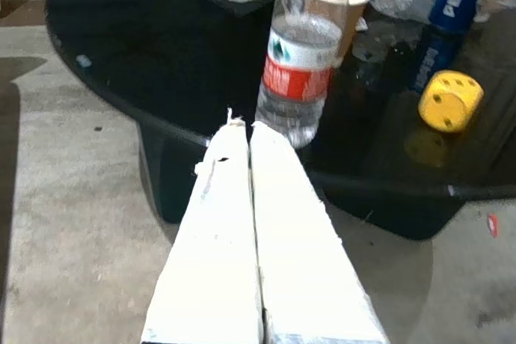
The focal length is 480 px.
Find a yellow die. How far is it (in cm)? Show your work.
Position in the image: (451, 97)
Endpoints: (435, 128), (463, 73)
Size in the image = sqrt((463 - 435)**2 + (128 - 73)**2) = 62 px
Actual size ~ 6.7 cm
Depth = focal length * actual size / size in the image = 480 * 6.7 / 62 = 51.9 cm
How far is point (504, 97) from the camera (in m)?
0.608
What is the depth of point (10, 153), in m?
1.109
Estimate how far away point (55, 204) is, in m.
0.999
